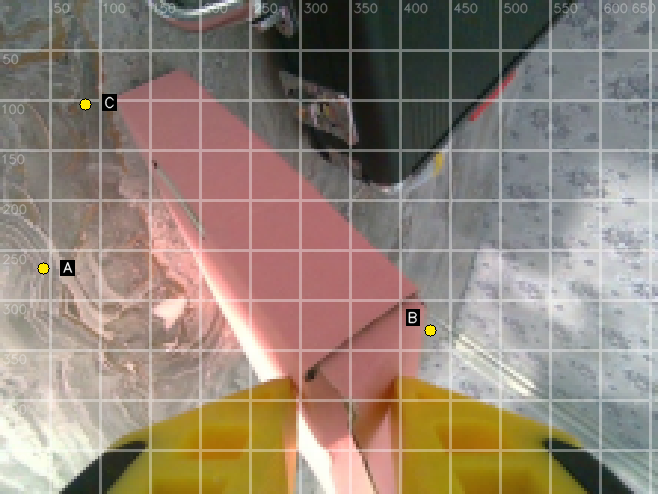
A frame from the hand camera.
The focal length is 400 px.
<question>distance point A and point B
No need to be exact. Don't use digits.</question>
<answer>sixty-three centimetres</answer>
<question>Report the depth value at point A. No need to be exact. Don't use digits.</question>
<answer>sixteen centimetres</answer>
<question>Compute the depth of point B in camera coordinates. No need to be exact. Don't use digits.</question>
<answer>seventy centimetres</answer>
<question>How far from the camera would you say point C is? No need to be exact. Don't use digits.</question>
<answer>fourteen centimetres</answer>
